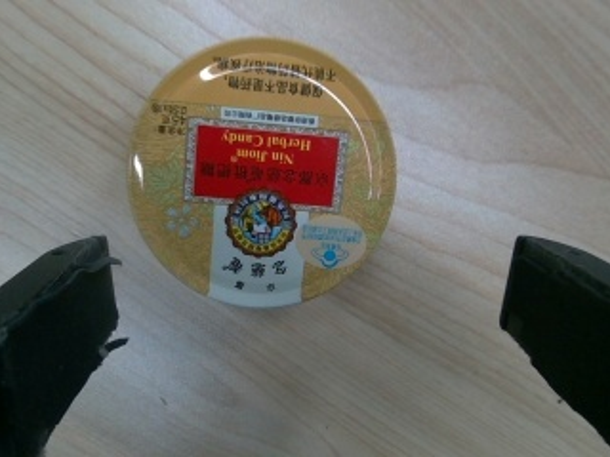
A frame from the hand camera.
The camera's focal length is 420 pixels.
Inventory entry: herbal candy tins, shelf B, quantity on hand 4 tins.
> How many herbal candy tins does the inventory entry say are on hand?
The entry says there are 4 tins on hand.
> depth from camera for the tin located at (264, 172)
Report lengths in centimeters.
10.6 cm
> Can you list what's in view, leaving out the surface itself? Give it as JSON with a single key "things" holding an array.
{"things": ["round gold Nin Jiom Herbal Candy tin", "two black gripper fingers"]}
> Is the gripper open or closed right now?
It is open.
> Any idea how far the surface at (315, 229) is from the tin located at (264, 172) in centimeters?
2.0 cm
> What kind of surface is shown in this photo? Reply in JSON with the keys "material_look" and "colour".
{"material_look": "wood grain", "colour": "light beige"}
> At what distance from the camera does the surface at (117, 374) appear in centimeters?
13.3 cm
